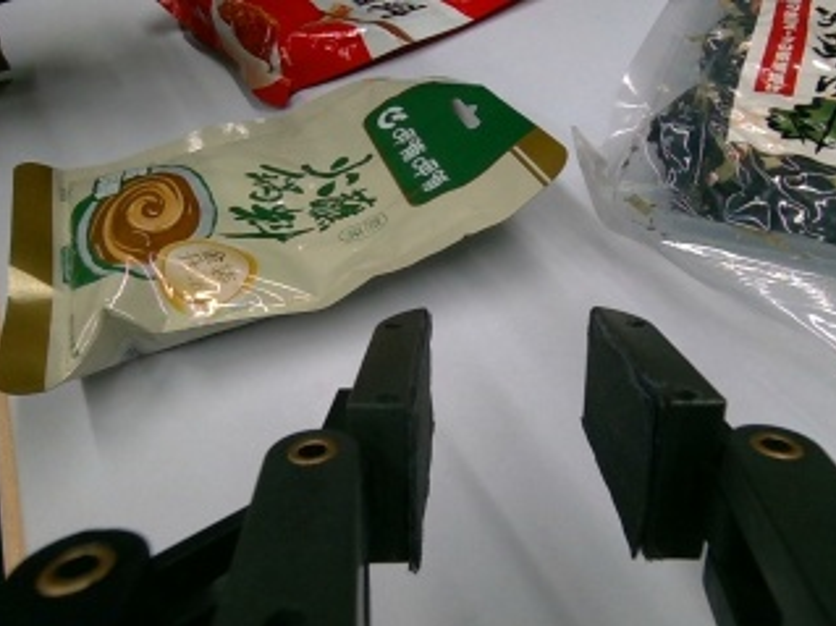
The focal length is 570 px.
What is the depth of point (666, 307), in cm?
17.1
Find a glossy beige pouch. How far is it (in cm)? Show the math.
Position in the image: (218, 231)
Endpoints: (12, 283), (540, 128)
Span in the image = √((540 - 12)² + (283 - 128)²) = 550 px
Actual span ≈ 17.4 cm
Depth = focal length × actual span / span in the image = 570 × 17.4 / 550 = 18.0 cm
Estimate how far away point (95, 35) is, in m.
0.323
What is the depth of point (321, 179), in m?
0.219
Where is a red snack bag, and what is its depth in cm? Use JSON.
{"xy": [294, 43], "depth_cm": 26.0}
